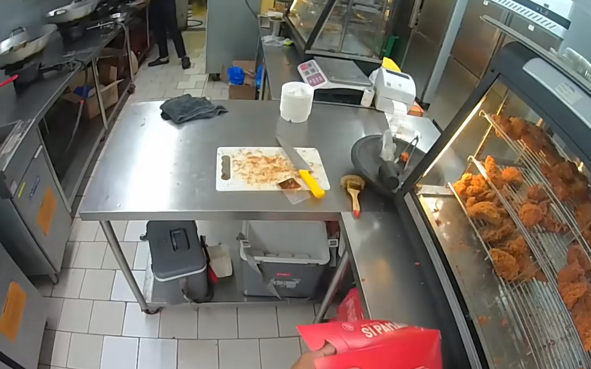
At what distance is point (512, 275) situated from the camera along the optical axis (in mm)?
636

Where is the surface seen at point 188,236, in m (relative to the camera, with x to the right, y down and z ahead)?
(-0.424, 0.198, 1.228)

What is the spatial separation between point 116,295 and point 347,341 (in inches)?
54.26

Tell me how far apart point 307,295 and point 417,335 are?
3.099 feet

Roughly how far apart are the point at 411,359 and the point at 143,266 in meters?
1.348

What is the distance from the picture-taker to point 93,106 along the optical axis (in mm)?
1866

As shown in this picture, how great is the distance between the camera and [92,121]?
1828 mm

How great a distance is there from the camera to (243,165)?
1.029m

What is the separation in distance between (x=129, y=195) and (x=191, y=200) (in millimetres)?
195

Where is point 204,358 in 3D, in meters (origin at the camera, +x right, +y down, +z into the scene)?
(-0.402, 0.741, 1.228)

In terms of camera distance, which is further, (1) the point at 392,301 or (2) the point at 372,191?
(2) the point at 372,191

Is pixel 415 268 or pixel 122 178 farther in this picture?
pixel 122 178

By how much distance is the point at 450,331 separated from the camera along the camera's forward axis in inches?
24.33

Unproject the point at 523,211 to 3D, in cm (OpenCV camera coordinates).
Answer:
(53.8, 4.5, 63.6)

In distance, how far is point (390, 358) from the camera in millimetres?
366

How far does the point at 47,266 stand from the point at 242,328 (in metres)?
0.984

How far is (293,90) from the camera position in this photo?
1206mm

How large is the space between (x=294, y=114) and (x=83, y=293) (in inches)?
51.36

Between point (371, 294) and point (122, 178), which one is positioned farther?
point (122, 178)

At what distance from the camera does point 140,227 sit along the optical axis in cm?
167.1

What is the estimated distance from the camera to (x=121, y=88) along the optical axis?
2328mm
